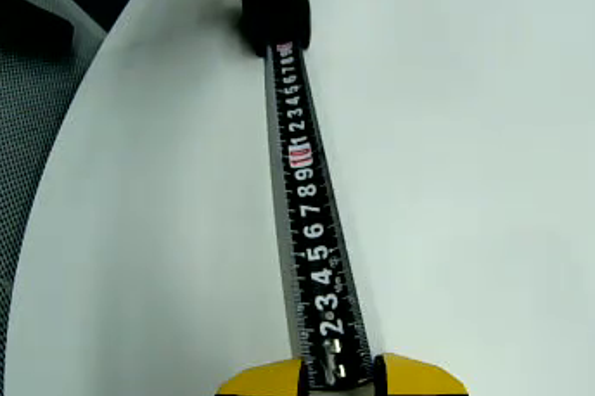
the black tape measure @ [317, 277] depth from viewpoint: 13.5 centimetres
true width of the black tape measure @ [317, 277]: 2.6 centimetres
